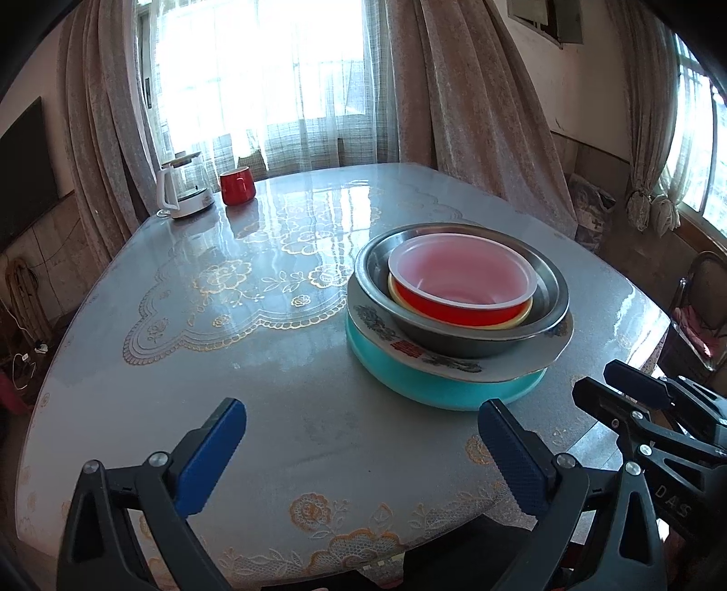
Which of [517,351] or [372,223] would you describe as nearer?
[517,351]

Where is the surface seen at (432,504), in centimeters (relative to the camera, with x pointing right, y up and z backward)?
(4.6, -12.1, -14.5)

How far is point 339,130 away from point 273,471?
1.26m

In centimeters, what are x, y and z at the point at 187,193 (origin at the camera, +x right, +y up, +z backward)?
(-46.8, 33.2, -59.3)

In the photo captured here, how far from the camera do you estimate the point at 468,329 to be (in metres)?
0.15

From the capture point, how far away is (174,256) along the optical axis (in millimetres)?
428

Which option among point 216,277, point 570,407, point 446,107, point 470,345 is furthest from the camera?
point 446,107

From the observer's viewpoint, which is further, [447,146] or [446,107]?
[447,146]

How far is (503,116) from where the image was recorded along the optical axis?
0.88m

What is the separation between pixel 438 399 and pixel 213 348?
217 mm

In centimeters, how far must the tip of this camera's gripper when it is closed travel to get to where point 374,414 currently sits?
8.0

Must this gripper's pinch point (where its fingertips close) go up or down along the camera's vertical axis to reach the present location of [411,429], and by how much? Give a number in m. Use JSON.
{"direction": "down", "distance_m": 0.047}

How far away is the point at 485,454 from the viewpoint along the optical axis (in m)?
0.17

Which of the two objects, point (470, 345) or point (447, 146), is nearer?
point (470, 345)

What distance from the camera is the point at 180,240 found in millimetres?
487

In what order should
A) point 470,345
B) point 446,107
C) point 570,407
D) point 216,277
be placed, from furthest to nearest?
point 446,107, point 216,277, point 570,407, point 470,345

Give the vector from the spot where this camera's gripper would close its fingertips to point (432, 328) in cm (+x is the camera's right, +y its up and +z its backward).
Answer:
(4.1, 2.8, -2.3)

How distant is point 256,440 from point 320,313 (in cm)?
14.7

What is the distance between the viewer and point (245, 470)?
0.16 metres

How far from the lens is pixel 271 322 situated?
281 millimetres

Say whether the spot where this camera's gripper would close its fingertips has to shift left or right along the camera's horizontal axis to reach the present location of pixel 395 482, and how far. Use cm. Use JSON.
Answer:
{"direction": "right", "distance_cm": 2.3}

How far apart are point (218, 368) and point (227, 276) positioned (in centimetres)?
16.8

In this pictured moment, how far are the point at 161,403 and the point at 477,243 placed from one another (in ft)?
1.08

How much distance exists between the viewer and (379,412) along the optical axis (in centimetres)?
20.1

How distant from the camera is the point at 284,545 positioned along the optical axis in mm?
125

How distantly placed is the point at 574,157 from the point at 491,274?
2.39 metres

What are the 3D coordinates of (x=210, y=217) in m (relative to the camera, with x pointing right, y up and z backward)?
(-0.363, 0.240, -0.572)
